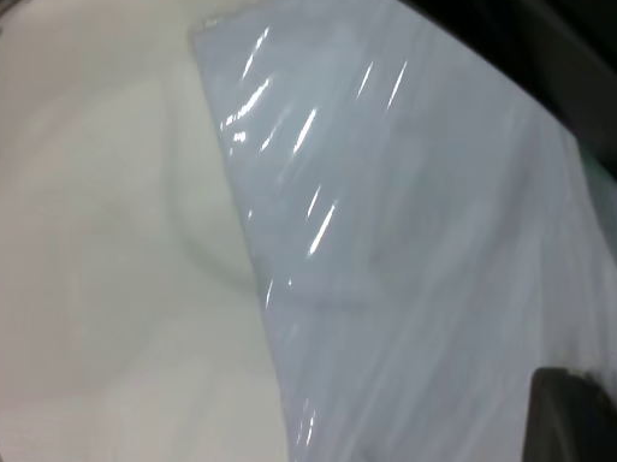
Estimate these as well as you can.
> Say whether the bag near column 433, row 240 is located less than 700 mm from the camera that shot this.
yes
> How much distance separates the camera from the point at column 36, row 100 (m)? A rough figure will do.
I'd say 0.40 m.
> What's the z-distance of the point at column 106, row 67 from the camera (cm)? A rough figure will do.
Maybe 39 cm.
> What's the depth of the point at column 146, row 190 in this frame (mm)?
It's roughly 366 mm from the lens.
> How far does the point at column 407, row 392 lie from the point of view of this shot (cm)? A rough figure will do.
Looks like 30 cm.
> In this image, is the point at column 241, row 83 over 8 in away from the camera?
yes
